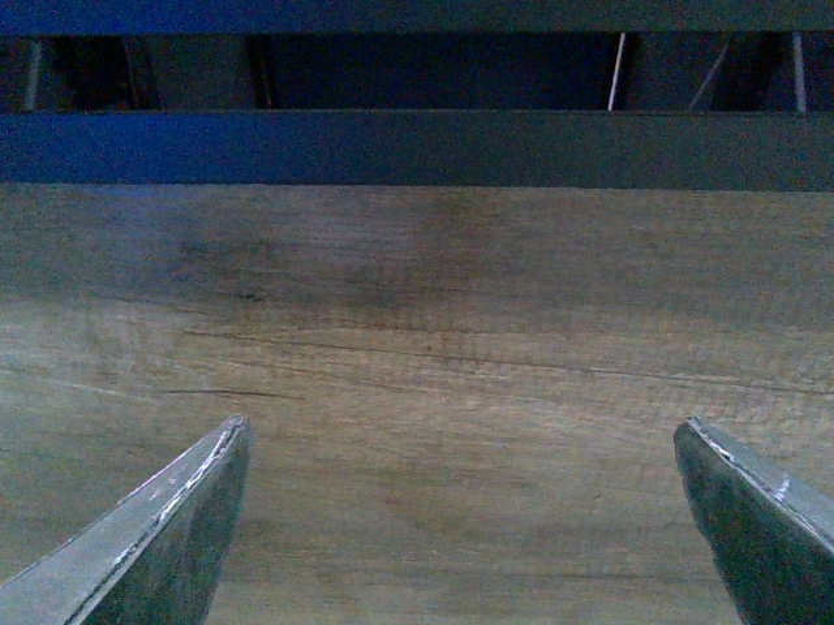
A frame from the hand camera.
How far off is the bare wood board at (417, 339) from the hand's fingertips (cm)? 12.0
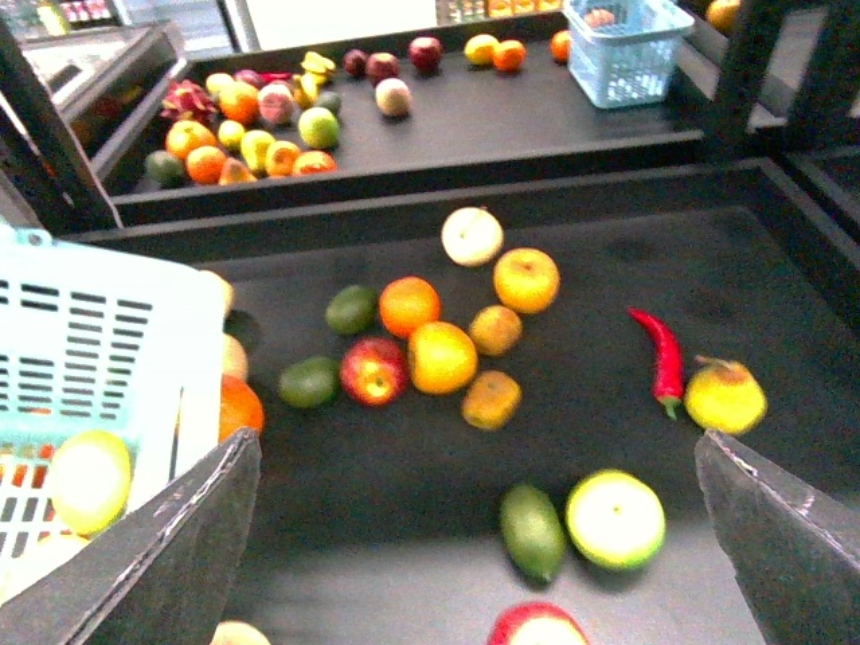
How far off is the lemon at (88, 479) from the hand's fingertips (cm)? 43.4
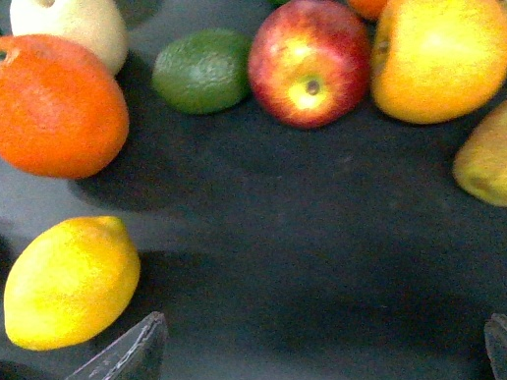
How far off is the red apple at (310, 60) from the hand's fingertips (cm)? 18.2
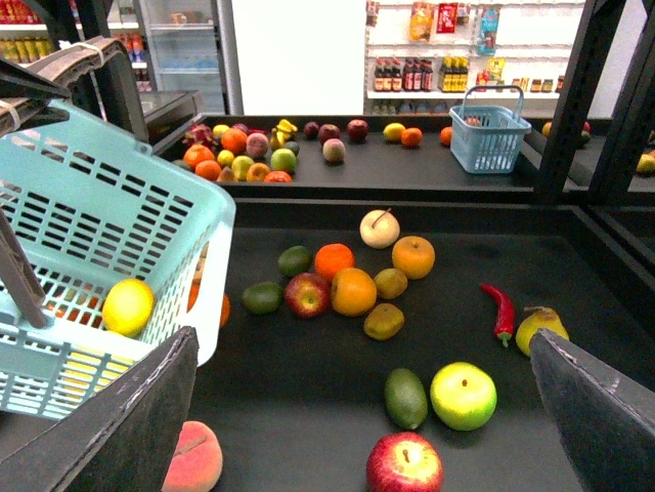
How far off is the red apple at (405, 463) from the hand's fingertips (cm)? 38.6
